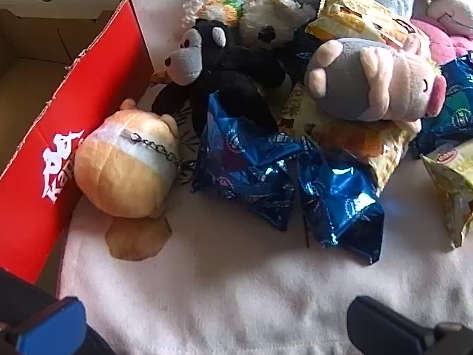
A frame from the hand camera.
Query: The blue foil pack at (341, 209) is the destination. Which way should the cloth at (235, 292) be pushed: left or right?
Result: right
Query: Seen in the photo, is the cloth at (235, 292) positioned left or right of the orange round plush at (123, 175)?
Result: right
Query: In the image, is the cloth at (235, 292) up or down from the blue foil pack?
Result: down
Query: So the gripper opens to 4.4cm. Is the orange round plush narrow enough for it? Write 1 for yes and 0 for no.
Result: 0
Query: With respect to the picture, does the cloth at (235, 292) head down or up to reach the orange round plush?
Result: up
